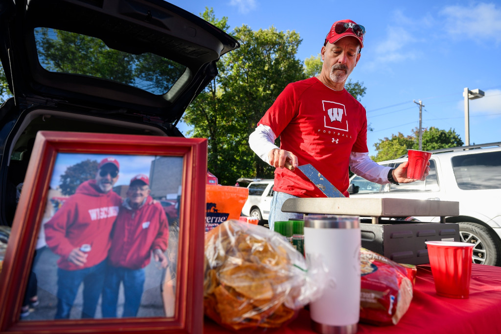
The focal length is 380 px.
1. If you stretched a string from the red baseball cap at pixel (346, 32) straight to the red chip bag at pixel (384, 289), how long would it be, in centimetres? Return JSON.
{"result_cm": 152.5}
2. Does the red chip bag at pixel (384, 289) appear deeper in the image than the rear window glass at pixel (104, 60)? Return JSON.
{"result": false}
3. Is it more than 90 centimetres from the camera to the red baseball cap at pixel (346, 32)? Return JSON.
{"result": true}
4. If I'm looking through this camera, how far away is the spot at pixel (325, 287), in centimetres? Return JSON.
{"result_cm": 99.5}
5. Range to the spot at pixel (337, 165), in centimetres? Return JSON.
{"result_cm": 218.2}
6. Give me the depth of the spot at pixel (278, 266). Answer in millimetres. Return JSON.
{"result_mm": 980}
